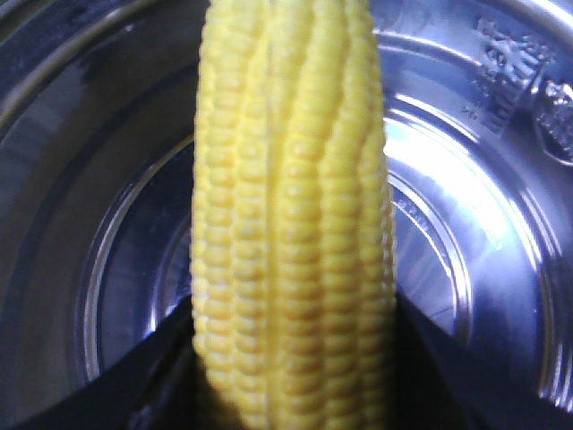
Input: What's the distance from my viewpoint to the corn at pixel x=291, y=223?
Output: 3.3 inches
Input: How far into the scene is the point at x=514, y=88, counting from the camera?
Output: 5.6 inches
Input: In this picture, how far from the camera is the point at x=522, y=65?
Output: 5.3 inches
